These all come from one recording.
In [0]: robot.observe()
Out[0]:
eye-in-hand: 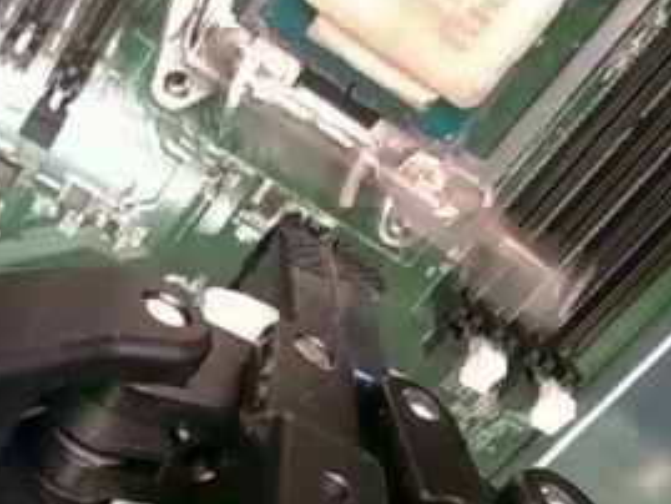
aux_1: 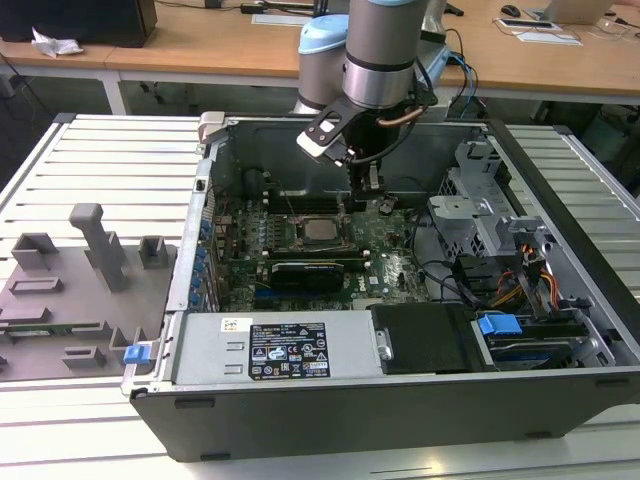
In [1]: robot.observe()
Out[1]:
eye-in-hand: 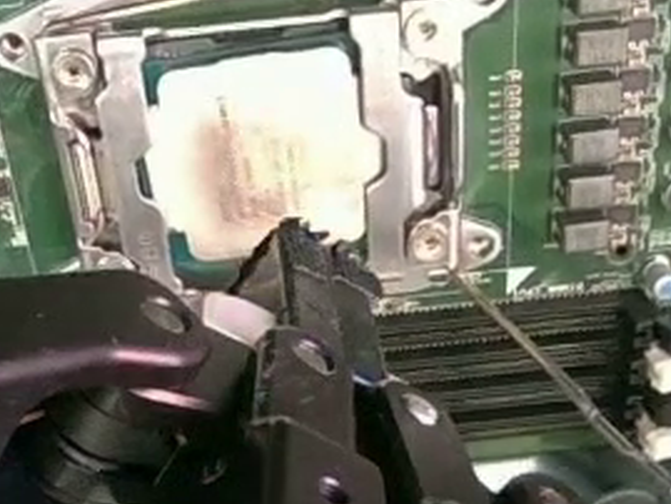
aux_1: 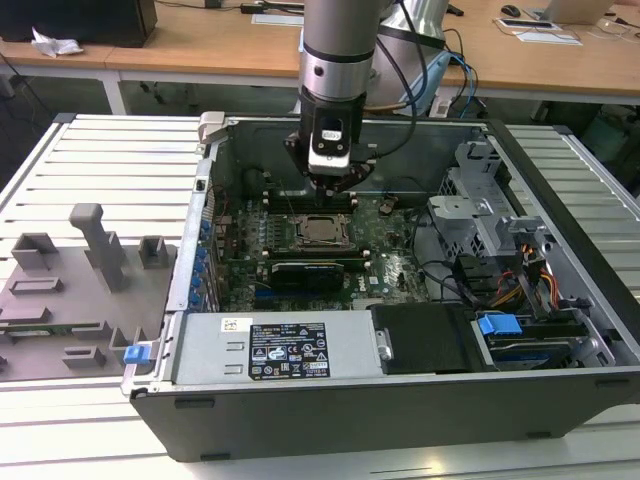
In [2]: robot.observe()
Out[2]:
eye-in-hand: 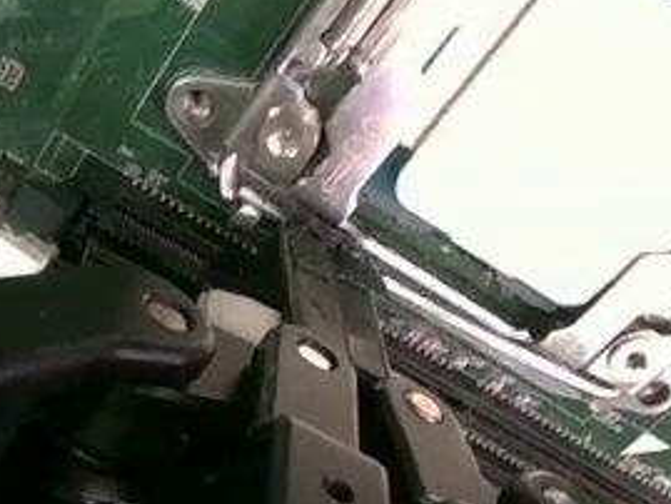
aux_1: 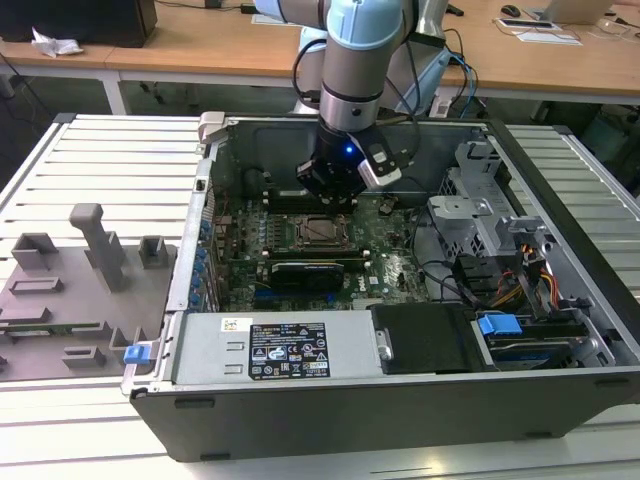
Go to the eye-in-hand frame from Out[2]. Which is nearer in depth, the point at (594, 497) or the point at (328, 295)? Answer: The point at (328, 295)
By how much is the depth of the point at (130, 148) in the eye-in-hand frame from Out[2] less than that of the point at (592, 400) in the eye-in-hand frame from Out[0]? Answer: 86mm
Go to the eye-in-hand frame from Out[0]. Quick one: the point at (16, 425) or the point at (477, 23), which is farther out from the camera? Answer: The point at (477, 23)
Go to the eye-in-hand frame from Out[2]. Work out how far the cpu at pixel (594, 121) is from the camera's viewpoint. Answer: 142mm
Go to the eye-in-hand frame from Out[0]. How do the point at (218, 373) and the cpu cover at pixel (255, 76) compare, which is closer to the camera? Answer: The point at (218, 373)
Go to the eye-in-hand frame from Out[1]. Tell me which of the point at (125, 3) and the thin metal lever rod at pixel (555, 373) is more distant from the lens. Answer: The thin metal lever rod at pixel (555, 373)
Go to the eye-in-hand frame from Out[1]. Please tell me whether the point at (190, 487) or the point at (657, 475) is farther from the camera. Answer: The point at (657, 475)
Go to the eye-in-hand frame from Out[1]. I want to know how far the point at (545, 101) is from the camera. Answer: 213mm
